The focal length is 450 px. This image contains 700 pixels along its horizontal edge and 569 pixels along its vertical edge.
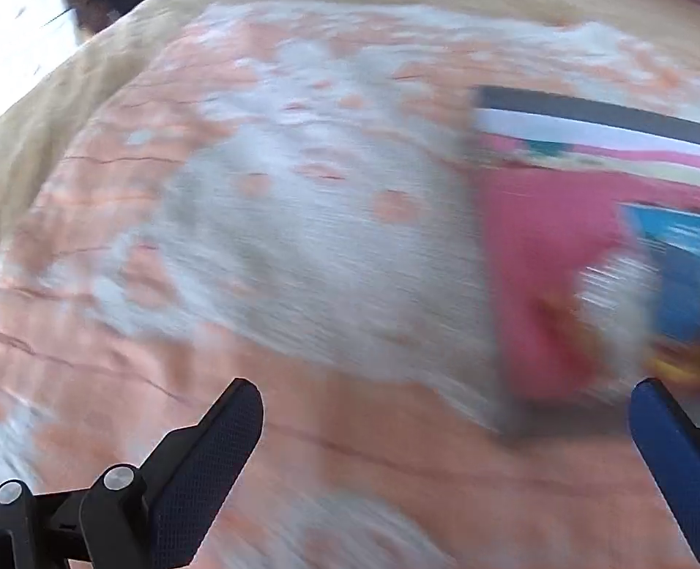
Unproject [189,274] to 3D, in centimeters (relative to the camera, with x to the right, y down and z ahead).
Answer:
(-8.4, -0.4, 22.5)

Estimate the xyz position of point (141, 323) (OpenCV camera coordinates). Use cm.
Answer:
(-10.5, 2.0, 20.7)

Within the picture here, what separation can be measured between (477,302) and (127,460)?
17.7 centimetres

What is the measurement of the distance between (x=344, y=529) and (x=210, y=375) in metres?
0.08

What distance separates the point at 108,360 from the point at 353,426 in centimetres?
12.2

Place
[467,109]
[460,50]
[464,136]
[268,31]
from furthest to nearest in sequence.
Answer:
[268,31] → [460,50] → [467,109] → [464,136]

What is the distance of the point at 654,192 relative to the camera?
252mm

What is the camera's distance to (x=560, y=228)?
9.26 inches

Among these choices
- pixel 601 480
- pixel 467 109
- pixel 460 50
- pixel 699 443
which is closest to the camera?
pixel 699 443

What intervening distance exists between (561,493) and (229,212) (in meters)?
0.22

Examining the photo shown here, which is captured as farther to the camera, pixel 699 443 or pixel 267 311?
pixel 267 311

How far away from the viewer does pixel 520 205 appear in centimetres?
24.9

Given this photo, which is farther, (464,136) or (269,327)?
(464,136)

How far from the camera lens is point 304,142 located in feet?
0.97

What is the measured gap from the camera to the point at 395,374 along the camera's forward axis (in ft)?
0.61

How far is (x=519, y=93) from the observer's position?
0.894 feet

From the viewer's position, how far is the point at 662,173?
0.27 m

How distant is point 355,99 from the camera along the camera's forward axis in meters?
0.33

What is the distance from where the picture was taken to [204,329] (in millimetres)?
202

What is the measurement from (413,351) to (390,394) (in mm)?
25

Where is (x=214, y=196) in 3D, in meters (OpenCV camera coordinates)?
(-0.084, -0.052, 0.266)

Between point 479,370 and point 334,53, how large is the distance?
0.34 m
